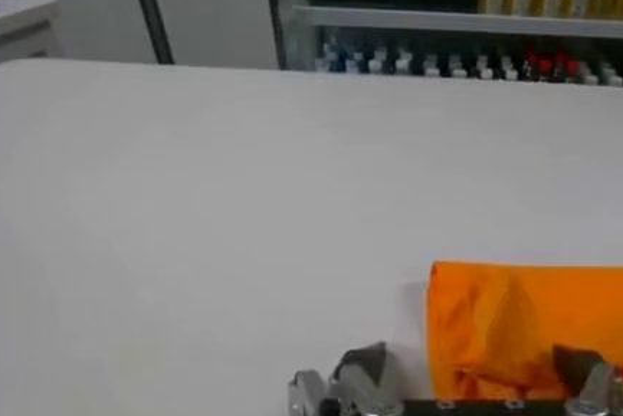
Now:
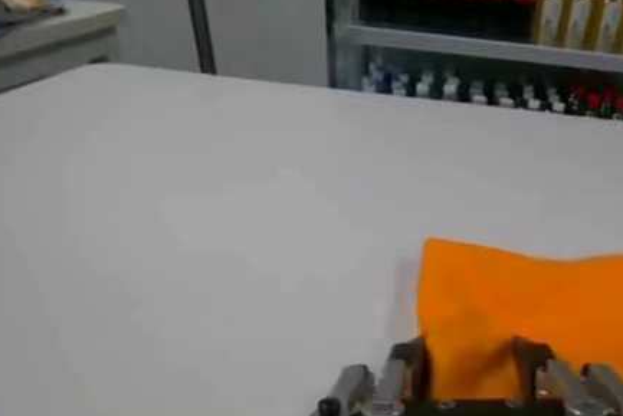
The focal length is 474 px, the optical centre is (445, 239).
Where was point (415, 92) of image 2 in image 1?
[368, 69]
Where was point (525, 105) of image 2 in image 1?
[479, 75]
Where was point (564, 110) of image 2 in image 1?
[517, 77]
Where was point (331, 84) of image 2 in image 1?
[282, 66]
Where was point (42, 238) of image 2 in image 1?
out of view
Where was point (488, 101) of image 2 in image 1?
[441, 73]
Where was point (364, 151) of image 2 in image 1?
[277, 126]
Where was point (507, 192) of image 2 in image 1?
[406, 154]
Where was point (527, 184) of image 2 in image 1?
[427, 146]
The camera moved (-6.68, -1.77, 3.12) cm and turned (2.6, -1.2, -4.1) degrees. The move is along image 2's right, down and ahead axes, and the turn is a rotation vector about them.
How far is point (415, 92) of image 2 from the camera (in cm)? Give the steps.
Match in image 1: (368, 69)
Lens distortion: small
Corrected for the turn = (368, 69) rotated by (-2.6, 1.2, 4.1) degrees = (391, 89)
Parallax in x = 391 − 415 = -24 px
Pixels from centre = 391 − 445 = -54 px
Depth = (focal length × move right − pixels from centre × move ahead) ÷ parallax = (474 × (-6.68) − (-54) × 3.12) ÷ (-24) = (-3166.32 − (-168.48)) ÷ (-24) = -2997.84 ÷ (-24) = 124.9 cm
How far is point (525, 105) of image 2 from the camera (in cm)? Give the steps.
Match in image 1: (479, 75)
Lens distortion: small
Corrected for the turn = (479, 75) rotated by (-2.6, 1.2, 4.1) degrees = (499, 102)
Parallax in x = 499 − 525 = -26 px
Pixels from centre = 499 − 445 = 54 px
Depth = (focal length × move right − pixels from centre × move ahead) ÷ parallax = (474 × (-6.68) − 54 × 3.12) ÷ (-26) = (-3166.32 − 168.48) ÷ (-26) = -3334.8 ÷ (-26) = 128.3 cm
